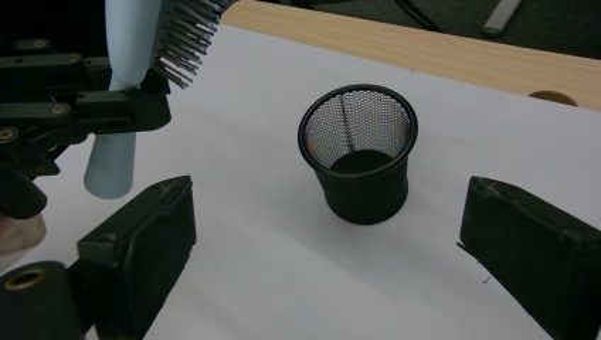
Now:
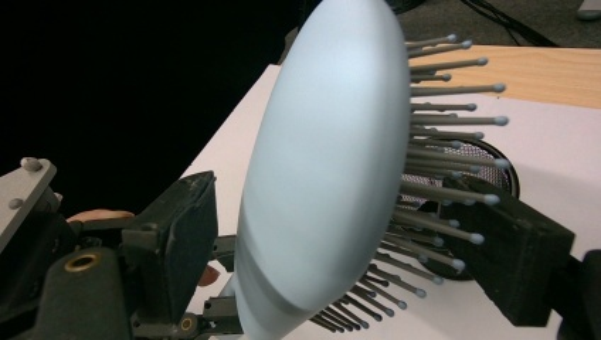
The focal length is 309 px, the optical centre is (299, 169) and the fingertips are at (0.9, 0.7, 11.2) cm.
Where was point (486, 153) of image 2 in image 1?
[400, 106]
